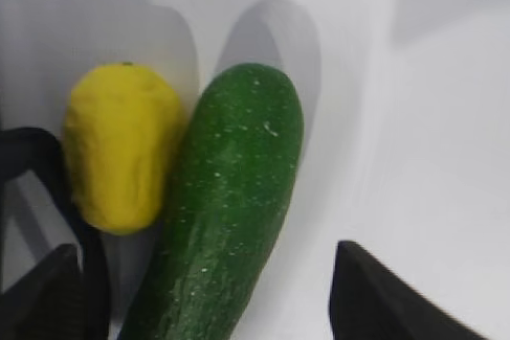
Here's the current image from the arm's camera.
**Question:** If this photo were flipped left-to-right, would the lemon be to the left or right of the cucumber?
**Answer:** Right

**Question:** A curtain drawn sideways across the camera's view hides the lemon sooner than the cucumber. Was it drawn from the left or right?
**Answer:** Left

